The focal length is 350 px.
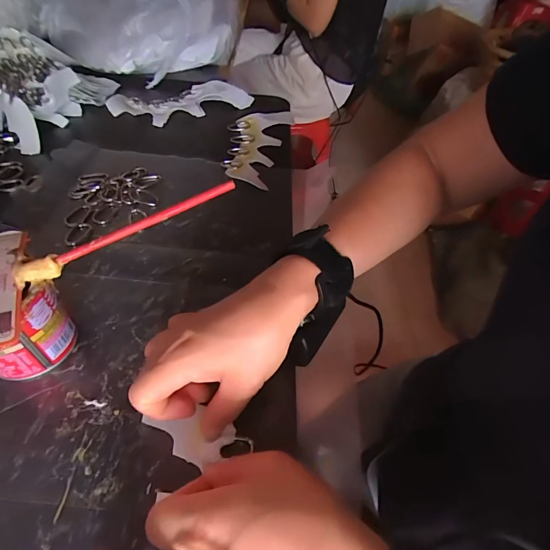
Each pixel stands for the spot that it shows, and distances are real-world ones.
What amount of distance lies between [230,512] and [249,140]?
450 mm

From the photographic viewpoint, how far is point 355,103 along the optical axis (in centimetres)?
142.0

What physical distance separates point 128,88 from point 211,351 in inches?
21.70

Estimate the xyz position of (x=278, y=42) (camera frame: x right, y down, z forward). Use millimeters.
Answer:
(14, -840, 1274)

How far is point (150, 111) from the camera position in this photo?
0.523 m

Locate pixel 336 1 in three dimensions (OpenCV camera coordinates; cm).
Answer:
(18.4, -81.7, 105.3)

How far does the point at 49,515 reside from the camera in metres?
0.208

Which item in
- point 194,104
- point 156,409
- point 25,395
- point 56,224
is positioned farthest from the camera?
point 194,104

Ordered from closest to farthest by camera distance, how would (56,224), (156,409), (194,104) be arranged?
(156,409), (56,224), (194,104)

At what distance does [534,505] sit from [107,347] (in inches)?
12.33

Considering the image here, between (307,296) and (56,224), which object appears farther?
(56,224)

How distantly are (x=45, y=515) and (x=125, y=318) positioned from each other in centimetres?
13.8

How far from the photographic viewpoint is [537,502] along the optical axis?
0.220 metres

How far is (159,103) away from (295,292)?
471 millimetres

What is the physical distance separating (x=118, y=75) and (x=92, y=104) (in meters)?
0.097

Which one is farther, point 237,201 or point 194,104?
point 194,104

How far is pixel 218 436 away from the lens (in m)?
0.239

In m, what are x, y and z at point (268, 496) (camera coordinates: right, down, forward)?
(-0.003, 0.107, 0.171)

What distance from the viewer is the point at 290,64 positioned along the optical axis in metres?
1.179

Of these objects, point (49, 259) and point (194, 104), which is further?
point (194, 104)

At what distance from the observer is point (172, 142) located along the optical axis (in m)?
0.519

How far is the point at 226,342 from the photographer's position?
0.206m

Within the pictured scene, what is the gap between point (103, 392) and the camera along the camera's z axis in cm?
25.6
